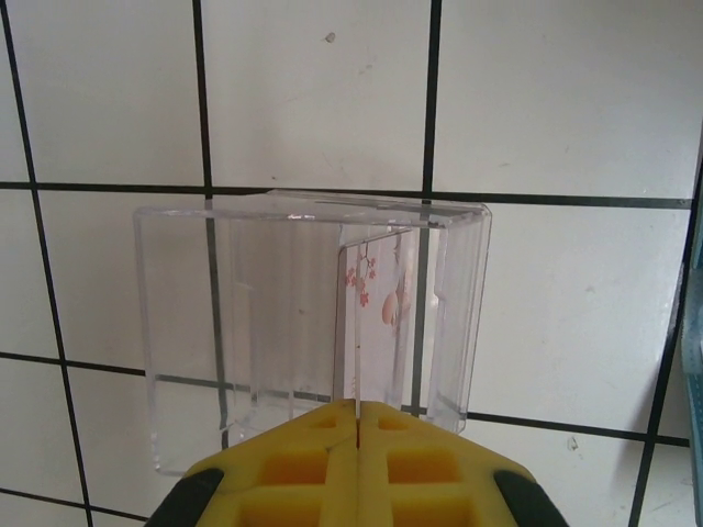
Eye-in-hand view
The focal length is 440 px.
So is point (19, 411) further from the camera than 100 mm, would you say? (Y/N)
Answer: Y.
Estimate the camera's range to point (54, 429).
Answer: 261 mm.
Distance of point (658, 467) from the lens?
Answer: 186 mm.
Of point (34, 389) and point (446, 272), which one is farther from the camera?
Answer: Point (34, 389).
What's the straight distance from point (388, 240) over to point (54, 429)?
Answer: 240 mm.
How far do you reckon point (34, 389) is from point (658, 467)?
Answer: 330 mm.
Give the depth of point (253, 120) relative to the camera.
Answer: 189 mm.
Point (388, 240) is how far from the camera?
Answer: 175 mm.
